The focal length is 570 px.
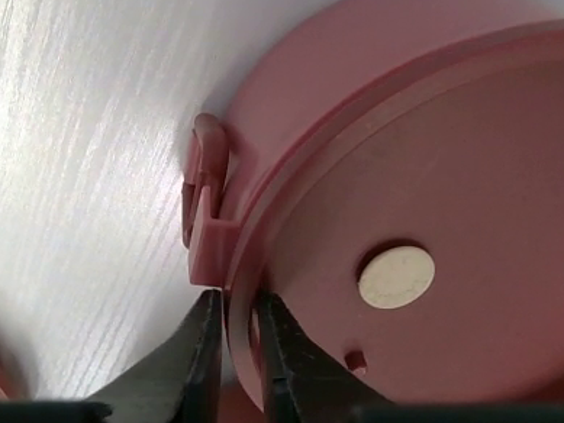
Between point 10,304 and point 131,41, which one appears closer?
point 131,41

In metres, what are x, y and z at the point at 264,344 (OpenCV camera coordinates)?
(-0.004, 0.028, 0.117)

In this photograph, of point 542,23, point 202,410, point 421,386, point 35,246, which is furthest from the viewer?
point 35,246

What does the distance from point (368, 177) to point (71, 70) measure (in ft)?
0.334

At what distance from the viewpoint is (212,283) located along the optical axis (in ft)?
0.457

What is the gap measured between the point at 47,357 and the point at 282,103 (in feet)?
0.520

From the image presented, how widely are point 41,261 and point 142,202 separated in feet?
0.153

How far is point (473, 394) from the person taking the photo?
0.191m

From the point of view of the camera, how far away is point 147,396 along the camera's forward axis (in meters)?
0.078

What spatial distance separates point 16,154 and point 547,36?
158mm

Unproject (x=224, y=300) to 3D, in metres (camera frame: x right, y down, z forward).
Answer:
(-0.015, 0.022, 0.140)

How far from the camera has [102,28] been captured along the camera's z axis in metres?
0.169

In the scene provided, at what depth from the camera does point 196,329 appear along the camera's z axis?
111 mm

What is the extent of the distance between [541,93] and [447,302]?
0.210 feet

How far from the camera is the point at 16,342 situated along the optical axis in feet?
0.740

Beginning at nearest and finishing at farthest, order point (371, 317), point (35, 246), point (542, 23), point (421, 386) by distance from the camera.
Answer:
point (542, 23)
point (371, 317)
point (421, 386)
point (35, 246)

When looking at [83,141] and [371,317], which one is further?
[83,141]

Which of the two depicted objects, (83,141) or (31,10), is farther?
(83,141)

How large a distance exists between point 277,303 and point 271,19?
0.093 m

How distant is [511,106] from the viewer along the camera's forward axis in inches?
4.97

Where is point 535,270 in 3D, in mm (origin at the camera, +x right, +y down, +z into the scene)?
(71, 17, 161)

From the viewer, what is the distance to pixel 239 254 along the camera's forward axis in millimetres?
130

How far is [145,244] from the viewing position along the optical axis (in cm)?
21.1
